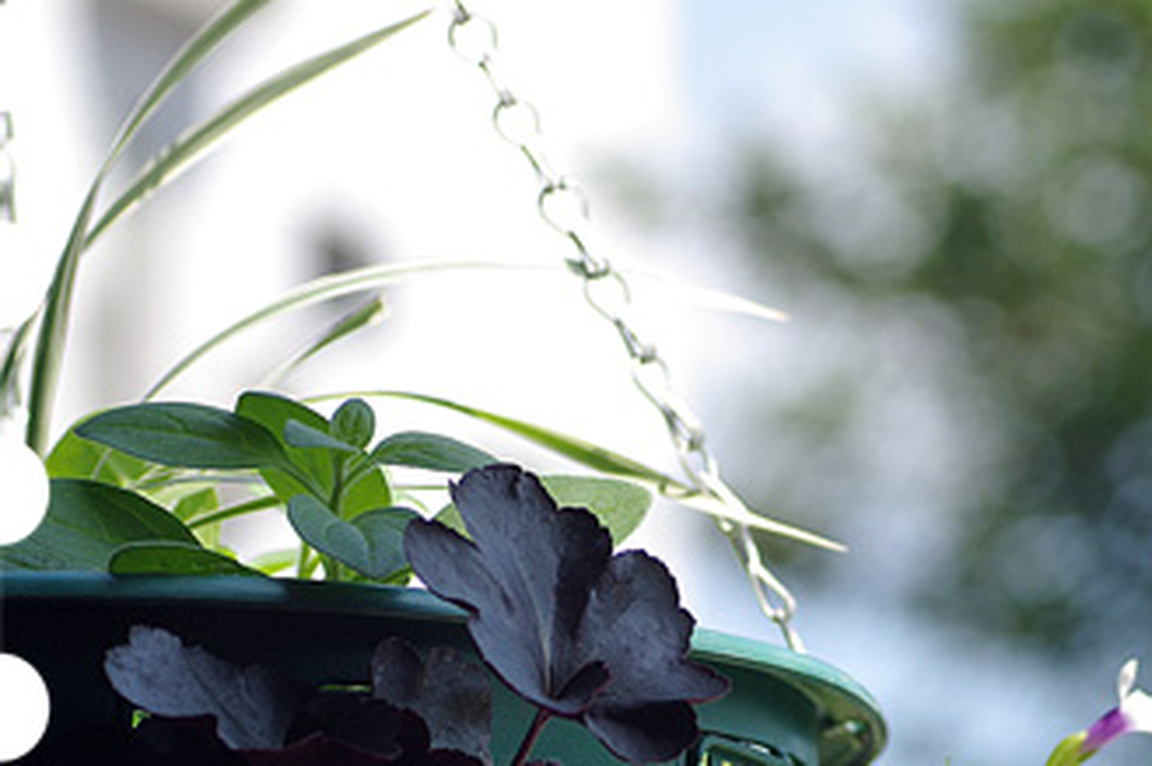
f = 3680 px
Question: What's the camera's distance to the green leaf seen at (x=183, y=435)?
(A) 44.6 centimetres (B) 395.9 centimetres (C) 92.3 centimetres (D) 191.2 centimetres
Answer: C

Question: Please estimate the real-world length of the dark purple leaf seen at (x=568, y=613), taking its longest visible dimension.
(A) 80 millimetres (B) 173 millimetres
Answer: A

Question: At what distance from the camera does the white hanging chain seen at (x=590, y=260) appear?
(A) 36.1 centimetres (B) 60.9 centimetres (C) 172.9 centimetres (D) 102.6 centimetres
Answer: D

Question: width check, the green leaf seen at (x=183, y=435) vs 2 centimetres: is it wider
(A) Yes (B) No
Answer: A

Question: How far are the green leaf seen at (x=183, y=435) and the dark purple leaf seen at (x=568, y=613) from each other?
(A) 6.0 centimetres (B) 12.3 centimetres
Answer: B

